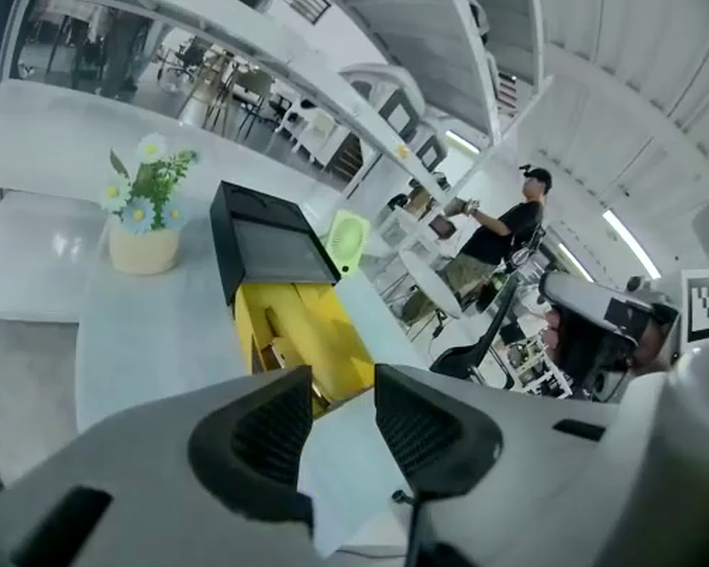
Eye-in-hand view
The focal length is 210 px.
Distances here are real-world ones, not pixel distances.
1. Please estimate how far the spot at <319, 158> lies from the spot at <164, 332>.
387.7 cm.
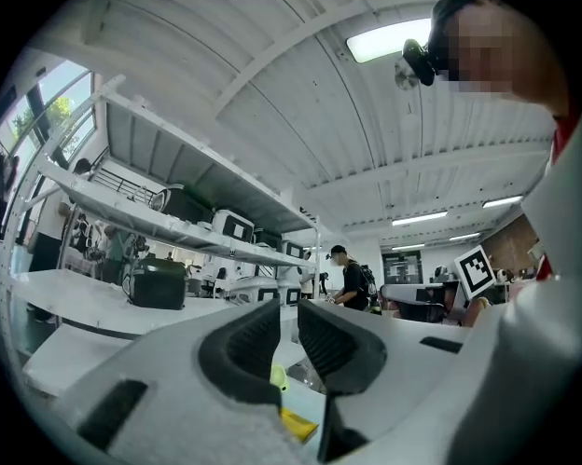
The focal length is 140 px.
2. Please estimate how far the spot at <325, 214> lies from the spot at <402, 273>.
454.7 cm.
